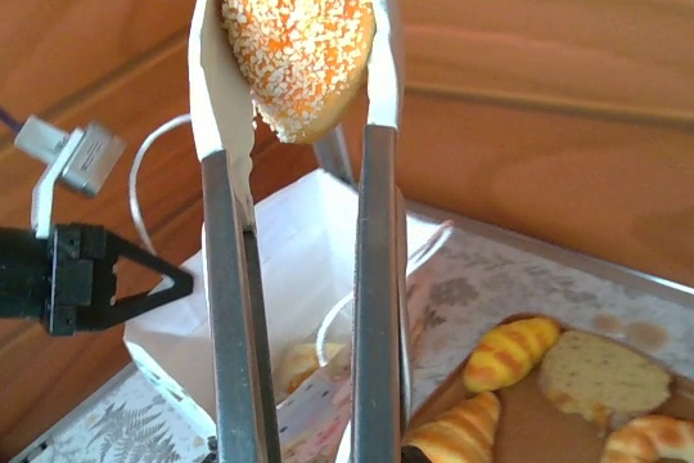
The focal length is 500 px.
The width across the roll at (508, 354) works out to 5.8 cm.
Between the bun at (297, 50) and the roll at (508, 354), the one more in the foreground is the bun.
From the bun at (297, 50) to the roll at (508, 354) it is 46.8 cm.
